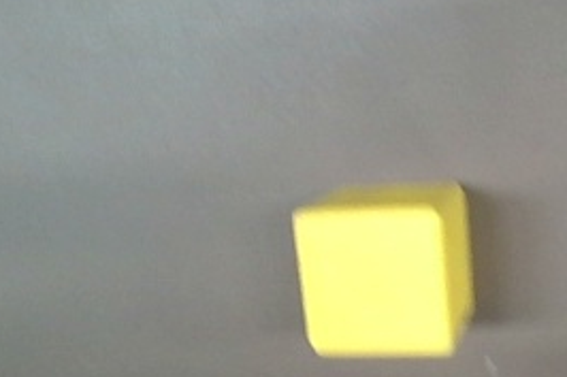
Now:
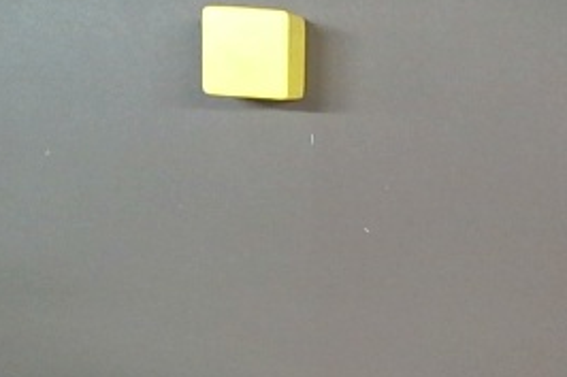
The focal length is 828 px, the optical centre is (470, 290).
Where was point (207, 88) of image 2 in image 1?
[317, 344]
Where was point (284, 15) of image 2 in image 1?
[433, 214]
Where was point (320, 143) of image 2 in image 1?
[503, 365]
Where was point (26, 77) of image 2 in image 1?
[59, 301]
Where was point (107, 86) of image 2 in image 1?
[173, 304]
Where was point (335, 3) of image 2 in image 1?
[510, 146]
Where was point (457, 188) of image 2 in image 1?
out of view
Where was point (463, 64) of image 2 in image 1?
out of view
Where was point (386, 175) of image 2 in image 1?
out of view
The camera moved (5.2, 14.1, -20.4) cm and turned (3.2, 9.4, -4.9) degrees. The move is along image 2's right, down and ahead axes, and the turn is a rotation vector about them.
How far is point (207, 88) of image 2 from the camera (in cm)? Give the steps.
Same point in image 1: (317, 344)
Lens distortion: small
Without the rotation = (317, 344) rotated by (-3.2, -9.4, 4.9) degrees = (163, 374)
Shift in y = 374 − 88 = 286 px
Pixels from centre = 374 − 290 = 84 px
Depth = (focal length × move down − pixels from centre × move ahead) ÷ shift = (828 × 14.1 − 84 × (-20.4)) ÷ 286 = (11674.8 − (-1713.6)) ÷ 286 = 13388.4 ÷ 286 = 46.8 cm
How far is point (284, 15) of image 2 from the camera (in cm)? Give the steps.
Same point in image 1: (433, 214)
Lens distortion: small
Without the rotation = (433, 214) rotated by (-3.2, -9.4, 4.9) degrees = (300, 251)
Shift in y = 251 − 15 = 236 px
Pixels from centre = 251 − 290 = -39 px
Depth = (focal length × move down − pixels from centre × move ahead) ÷ shift = (828 × 14.1 − (-39) × (-20.4)) ÷ 236 = (11674.8 − 795.6) ÷ 236 = 10879.2 ÷ 236 = 46.1 cm
